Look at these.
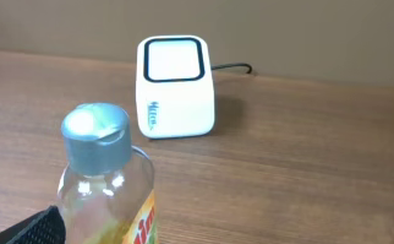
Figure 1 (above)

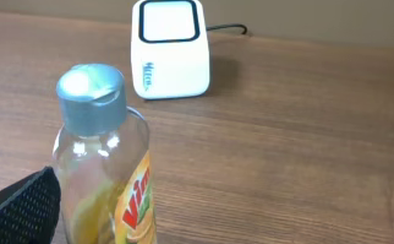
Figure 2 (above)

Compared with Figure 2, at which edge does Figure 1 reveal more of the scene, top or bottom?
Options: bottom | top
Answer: top
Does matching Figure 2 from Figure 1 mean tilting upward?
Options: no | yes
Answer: no
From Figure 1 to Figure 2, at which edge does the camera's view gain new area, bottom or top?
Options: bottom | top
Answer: bottom
